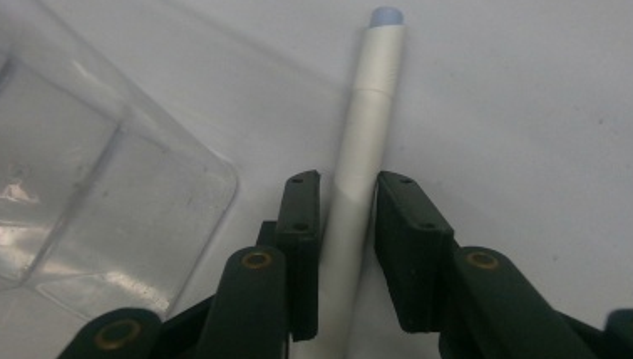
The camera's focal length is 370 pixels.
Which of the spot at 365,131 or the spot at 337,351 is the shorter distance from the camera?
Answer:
spot at 337,351
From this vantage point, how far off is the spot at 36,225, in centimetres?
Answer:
11.0
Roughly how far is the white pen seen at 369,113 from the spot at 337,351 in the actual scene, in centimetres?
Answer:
6.8
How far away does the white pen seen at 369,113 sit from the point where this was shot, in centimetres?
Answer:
11.4
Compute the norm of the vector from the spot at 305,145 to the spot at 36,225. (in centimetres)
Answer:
8.7
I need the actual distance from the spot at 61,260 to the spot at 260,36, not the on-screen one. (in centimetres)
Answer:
9.5
